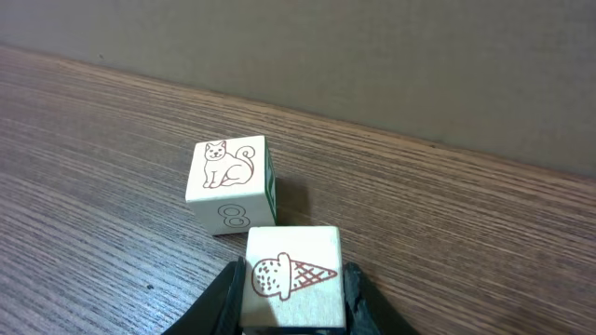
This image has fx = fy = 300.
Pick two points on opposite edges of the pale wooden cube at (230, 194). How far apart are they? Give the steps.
Actual span ≈ 3.8 cm
Endpoints: (224, 140), (235, 232)
Apparent span = √((235 - 224)² + (232 - 140)²) = 93 px
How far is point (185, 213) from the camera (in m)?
0.141
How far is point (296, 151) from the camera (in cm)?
15.9
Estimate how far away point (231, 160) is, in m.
0.116
